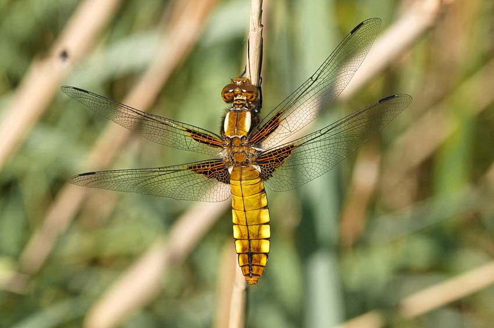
[INFO] the dragonfly range from camera: 13.6 cm
[INFO] the point at <67, 145> depth: 19.0 cm
[INFO] farther target (the point at <319, 211>, the point at <447, 45>): the point at <447, 45>
[INFO] spatial distance the point at <447, 45> to the dragonfly at <250, 146>: 7.5 cm
[INFO] viewer distance to the point at <133, 123>: 14.5 cm
